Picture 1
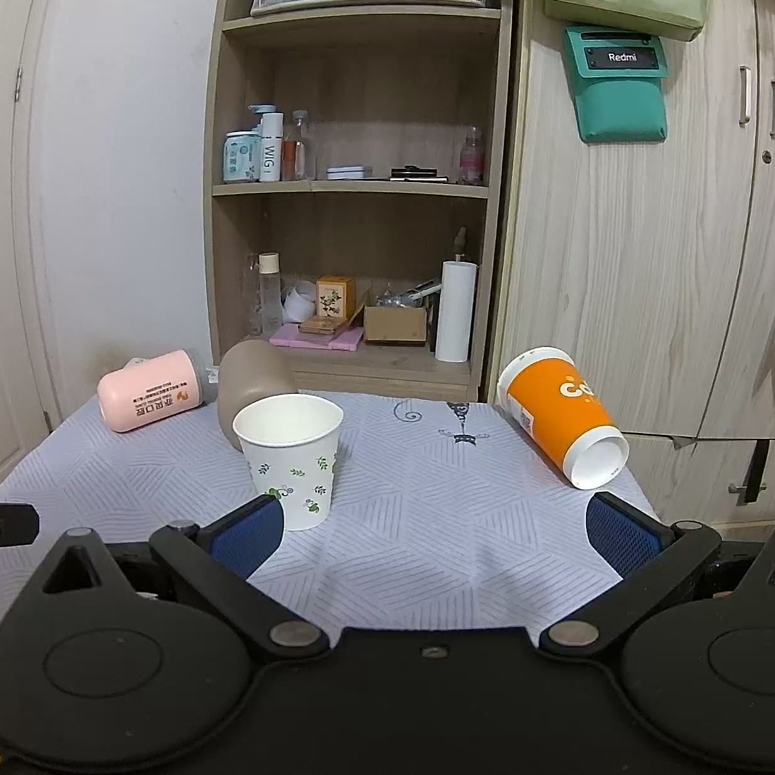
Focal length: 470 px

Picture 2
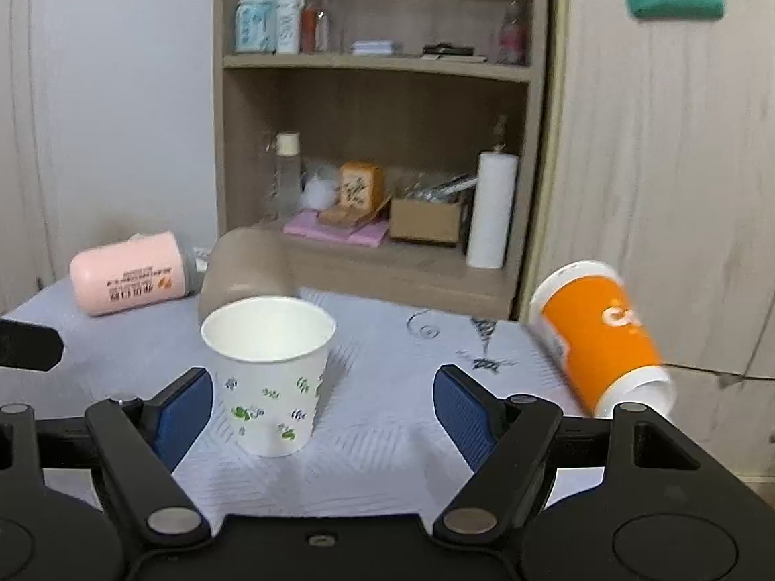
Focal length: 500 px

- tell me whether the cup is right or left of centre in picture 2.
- left
